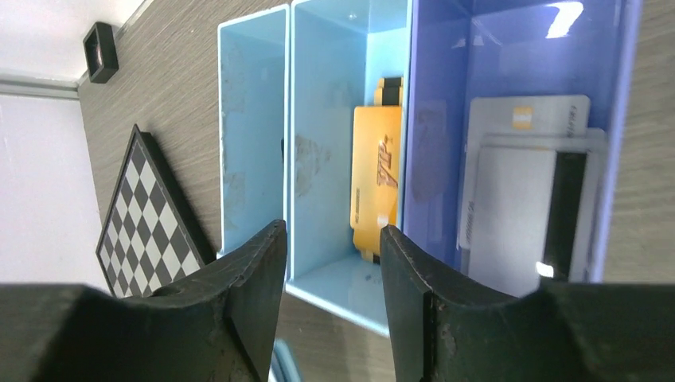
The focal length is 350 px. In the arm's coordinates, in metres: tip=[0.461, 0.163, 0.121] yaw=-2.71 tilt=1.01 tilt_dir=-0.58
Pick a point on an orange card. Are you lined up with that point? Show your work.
Orange card: pixel (376, 183)
Going straight down, the gripper lands at: (420, 211)
Error right in the picture ≈ -0.032 m
Error up in the picture ≈ 0.016 m
Picture right, in the arm's axes = (cos(yaw), sin(yaw)) = (cos(-2.71), sin(-2.71)) = (-0.908, -0.418)
Picture up, in the arm's axes = (-sin(yaw), cos(yaw)) = (0.418, -0.908)
Move = error right * picture right + error up * picture up = -0.032 * (-0.908, -0.418) + 0.016 * (0.418, -0.908) = (0.036, -0.001) m
New position = tip + move = (0.461, 0.163) + (0.036, -0.001) = (0.497, 0.162) m
Length of the move = sqrt(0.036^2 + (-0.001)^2) = 0.036 m
Lined up (within 0.02 m)? 0.036 >= 0.02, so no
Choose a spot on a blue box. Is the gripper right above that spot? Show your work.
Blue box: pixel (251, 119)
Going straight down, the gripper lands at: (420, 211)
Error right in the picture ≈ -0.122 m
Error up in the picture ≈ 0.062 m
Picture right, in the arm's axes = (cos(yaw), sin(yaw)) = (cos(-2.71), sin(-2.71)) = (-0.908, -0.418)
Picture up, in the arm's axes = (-sin(yaw), cos(yaw)) = (0.418, -0.908)
Move = error right * picture right + error up * picture up = -0.122 * (-0.908, -0.418) + 0.062 * (0.418, -0.908) = (0.137, -0.005) m
New position = tip + move = (0.461, 0.163) + (0.137, -0.005) = (0.598, 0.158) m
Length of the move = sqrt(0.137^2 + (-0.005)^2) = 0.137 m
Lined up (within 0.02 m)? 0.137 >= 0.02, so no
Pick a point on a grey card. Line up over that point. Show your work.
Grey card: pixel (525, 127)
Going straight down, the gripper lands at: (420, 211)
Error right in the picture ≈ 0.057 m
Error up in the picture ≈ 0.047 m
Picture right, in the arm's axes = (cos(yaw), sin(yaw)) = (cos(-2.71), sin(-2.71)) = (-0.908, -0.418)
Picture up, in the arm's axes = (-sin(yaw), cos(yaw)) = (0.418, -0.908)
Move = error right * picture right + error up * picture up = 0.057 * (-0.908, -0.418) + 0.047 * (0.418, -0.908) = (-0.032, -0.067) m
New position = tip + move = (0.461, 0.163) + (-0.032, -0.067) = (0.429, 0.096) m
Length of the move = sqrt((-0.032)^2 + (-0.067)^2) = 0.074 m
Lined up already (within 0.02 m)? 0.074 >= 0.02, so no
